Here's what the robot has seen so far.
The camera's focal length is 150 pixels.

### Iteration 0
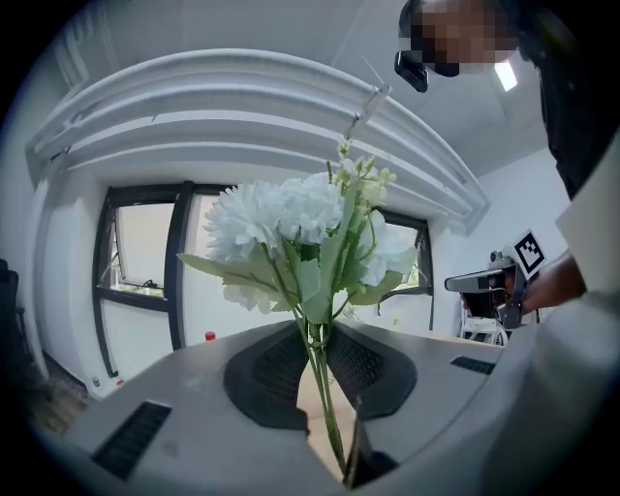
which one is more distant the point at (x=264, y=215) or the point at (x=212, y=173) point at (x=212, y=173)
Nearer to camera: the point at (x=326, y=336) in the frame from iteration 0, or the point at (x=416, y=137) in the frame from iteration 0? point at (x=326, y=336) in the frame from iteration 0
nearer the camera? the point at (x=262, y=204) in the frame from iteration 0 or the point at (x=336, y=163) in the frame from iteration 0 point at (x=262, y=204) in the frame from iteration 0

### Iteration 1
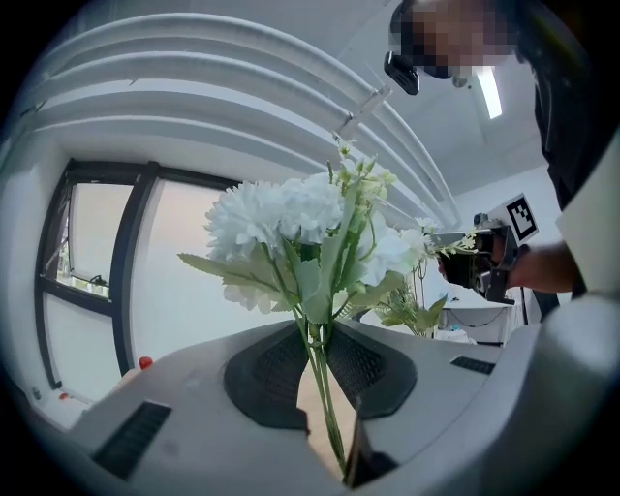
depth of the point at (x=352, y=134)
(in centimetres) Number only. 69.7
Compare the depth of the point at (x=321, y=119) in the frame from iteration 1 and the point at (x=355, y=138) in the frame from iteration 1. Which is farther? point at (x=355, y=138) in the frame from iteration 1
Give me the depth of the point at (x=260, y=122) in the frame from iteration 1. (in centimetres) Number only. 62.8
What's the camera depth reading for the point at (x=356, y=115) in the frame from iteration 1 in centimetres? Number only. 58.9
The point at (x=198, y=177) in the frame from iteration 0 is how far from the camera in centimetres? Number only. 77.0
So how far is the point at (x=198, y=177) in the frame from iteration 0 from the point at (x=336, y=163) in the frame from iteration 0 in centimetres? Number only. 94.9
